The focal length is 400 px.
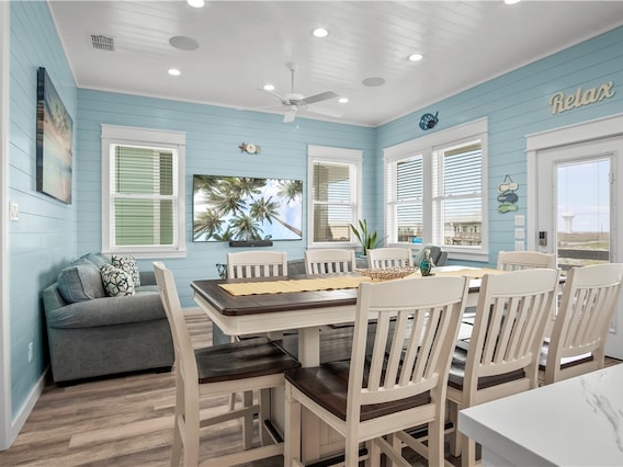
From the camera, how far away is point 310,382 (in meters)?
1.60

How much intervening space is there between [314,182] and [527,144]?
10.6 feet

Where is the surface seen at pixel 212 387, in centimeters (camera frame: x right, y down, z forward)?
(-41, 64, 166)

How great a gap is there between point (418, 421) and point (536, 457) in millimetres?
1118

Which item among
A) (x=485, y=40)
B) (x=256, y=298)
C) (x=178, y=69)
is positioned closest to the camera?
(x=256, y=298)

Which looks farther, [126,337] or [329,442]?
[126,337]

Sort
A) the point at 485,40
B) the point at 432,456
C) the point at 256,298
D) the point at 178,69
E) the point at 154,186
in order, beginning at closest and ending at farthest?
the point at 432,456 < the point at 256,298 < the point at 485,40 < the point at 178,69 < the point at 154,186

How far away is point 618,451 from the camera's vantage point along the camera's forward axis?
1.55ft

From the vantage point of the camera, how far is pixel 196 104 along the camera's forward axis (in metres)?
5.70

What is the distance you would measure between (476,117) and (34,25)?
4549 mm

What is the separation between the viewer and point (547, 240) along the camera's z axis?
13.6ft

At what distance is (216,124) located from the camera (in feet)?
19.1

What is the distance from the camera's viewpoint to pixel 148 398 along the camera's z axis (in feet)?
9.39

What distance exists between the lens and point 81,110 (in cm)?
513

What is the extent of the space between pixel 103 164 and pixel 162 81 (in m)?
1.34

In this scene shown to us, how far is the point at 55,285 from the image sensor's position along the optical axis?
3.23 m

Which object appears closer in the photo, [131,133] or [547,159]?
[547,159]

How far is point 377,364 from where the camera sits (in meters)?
1.33

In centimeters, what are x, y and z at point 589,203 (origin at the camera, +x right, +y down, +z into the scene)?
(266, -29, 378)

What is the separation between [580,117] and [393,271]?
9.49 feet

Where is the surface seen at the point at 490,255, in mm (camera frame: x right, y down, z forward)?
(2172, 272, 4796)

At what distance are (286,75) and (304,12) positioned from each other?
54.0 inches

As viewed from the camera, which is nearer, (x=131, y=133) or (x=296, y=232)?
(x=131, y=133)
